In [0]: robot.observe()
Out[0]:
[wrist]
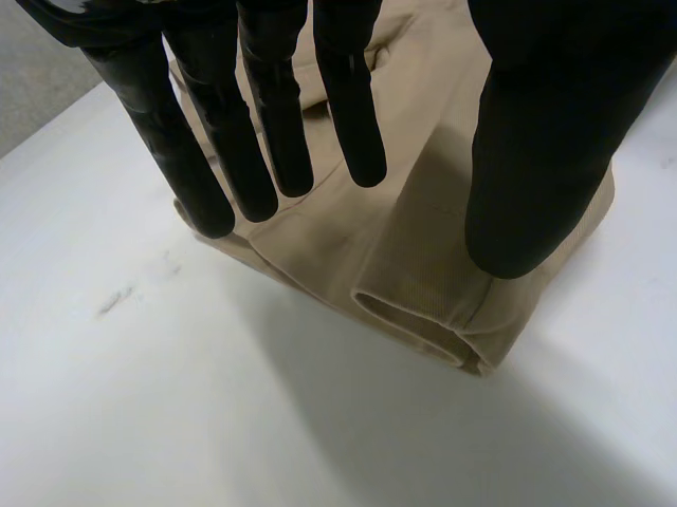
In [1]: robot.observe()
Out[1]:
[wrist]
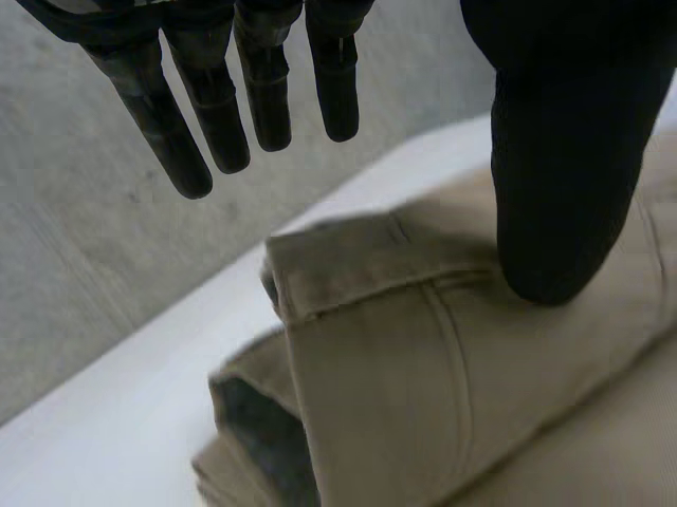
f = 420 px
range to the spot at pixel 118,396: 39.4 centimetres
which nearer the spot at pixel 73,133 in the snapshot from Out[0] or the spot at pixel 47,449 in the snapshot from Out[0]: the spot at pixel 47,449 in the snapshot from Out[0]
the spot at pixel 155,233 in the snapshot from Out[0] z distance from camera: 30.4 centimetres
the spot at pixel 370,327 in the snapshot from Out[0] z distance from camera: 19.4 centimetres
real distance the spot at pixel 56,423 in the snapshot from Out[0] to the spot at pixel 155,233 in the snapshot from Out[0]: 13.6 centimetres
